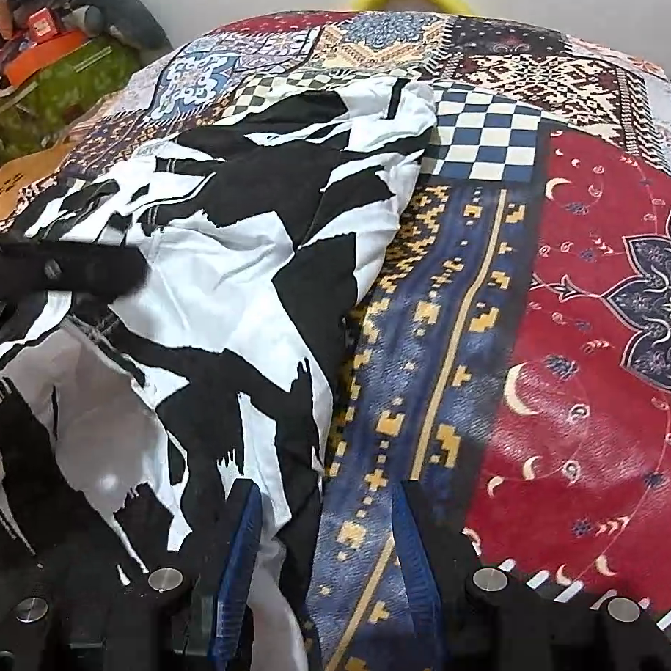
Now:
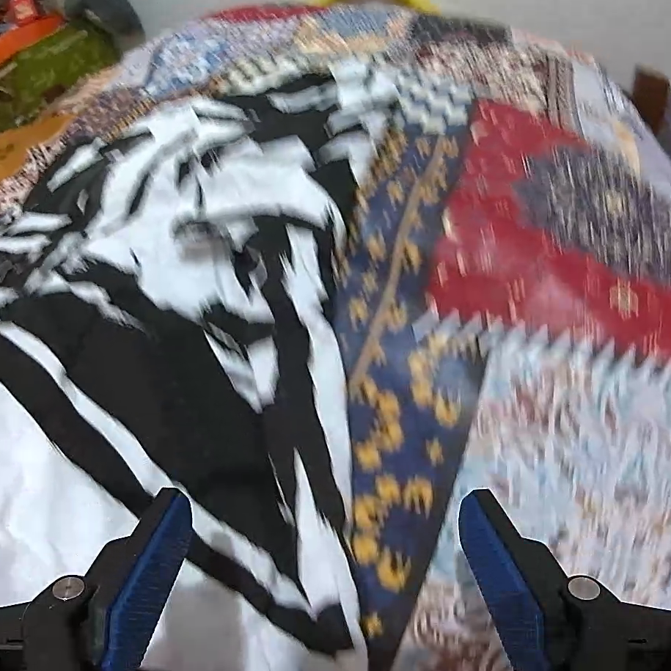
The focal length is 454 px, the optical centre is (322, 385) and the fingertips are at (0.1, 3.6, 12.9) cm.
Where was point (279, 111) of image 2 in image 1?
[263, 147]
